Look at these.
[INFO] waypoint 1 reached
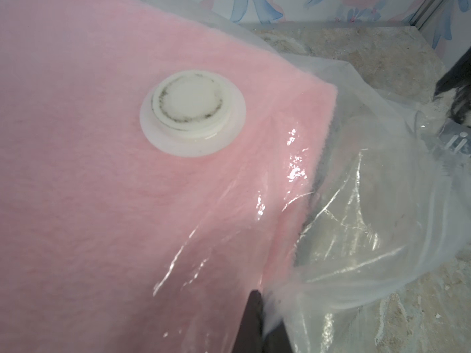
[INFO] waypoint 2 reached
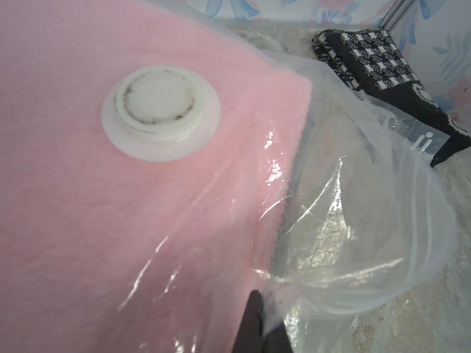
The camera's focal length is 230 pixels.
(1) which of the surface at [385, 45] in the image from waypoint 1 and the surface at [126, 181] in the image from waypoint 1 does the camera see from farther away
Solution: The surface at [385, 45] in the image from waypoint 1.
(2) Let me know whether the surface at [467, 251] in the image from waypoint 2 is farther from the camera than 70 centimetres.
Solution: No.
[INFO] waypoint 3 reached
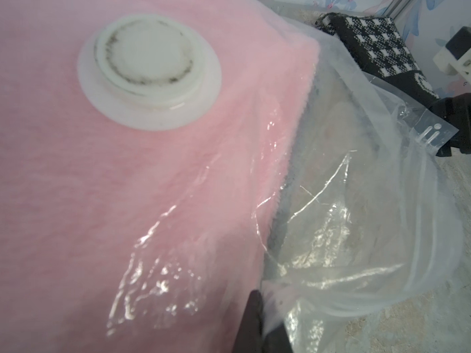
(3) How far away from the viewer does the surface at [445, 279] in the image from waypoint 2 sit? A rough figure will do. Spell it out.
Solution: Thirty-two centimetres.
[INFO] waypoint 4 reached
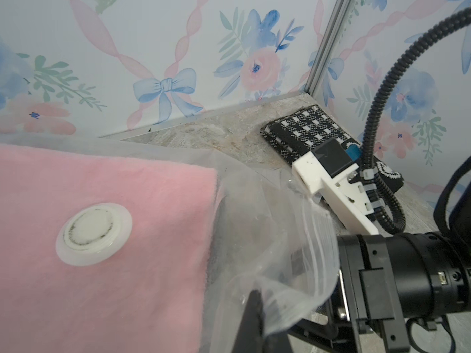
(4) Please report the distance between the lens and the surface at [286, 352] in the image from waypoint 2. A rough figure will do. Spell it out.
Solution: Six centimetres.
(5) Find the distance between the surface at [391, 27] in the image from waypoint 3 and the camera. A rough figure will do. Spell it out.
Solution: Forty-seven centimetres.
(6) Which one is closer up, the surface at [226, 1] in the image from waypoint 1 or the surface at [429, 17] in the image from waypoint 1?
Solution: The surface at [226, 1] in the image from waypoint 1.
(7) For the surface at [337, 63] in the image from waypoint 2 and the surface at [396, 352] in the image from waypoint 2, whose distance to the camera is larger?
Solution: The surface at [337, 63] in the image from waypoint 2.
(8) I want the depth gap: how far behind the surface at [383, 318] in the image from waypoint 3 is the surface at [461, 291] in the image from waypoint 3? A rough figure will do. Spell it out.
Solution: Four centimetres.
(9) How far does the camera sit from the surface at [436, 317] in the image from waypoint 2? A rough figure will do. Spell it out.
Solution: Twenty-nine centimetres.
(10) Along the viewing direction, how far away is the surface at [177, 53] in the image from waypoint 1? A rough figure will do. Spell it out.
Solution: Sixteen centimetres.
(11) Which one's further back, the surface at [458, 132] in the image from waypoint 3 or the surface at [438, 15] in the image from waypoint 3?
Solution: The surface at [438, 15] in the image from waypoint 3.
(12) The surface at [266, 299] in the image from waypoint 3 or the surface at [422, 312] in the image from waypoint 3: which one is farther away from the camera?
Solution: The surface at [422, 312] in the image from waypoint 3.
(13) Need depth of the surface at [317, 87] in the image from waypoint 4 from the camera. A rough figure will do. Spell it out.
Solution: Seventy-eight centimetres.
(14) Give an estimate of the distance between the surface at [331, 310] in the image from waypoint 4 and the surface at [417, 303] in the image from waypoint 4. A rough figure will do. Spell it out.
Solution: Six centimetres.
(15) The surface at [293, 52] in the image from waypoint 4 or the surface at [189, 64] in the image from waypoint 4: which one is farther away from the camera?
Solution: The surface at [293, 52] in the image from waypoint 4.
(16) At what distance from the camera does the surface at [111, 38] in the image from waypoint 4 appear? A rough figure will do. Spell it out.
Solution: Forty-two centimetres.
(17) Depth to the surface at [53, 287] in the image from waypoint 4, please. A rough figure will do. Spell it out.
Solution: Seventeen centimetres.
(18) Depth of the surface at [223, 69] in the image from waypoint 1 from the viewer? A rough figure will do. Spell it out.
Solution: Sixteen centimetres.
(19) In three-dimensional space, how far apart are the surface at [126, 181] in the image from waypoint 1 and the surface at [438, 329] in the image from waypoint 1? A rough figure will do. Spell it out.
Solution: Thirty-nine centimetres.
